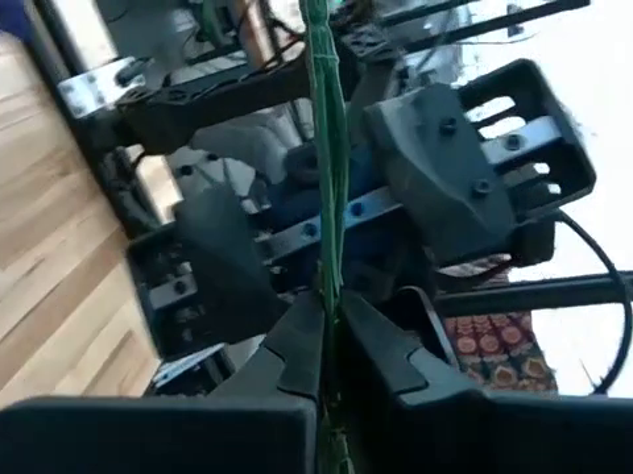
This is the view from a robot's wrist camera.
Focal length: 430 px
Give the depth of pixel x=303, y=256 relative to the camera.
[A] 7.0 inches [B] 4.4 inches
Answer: A
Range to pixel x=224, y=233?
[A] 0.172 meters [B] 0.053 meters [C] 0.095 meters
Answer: A
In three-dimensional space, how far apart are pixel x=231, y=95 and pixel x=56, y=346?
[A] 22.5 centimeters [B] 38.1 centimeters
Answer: B
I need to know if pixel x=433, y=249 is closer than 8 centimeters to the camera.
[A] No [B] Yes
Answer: A
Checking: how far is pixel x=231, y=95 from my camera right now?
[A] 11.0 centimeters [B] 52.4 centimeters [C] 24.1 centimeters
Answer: B
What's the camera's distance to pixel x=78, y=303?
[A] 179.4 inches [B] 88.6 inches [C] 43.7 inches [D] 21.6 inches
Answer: D
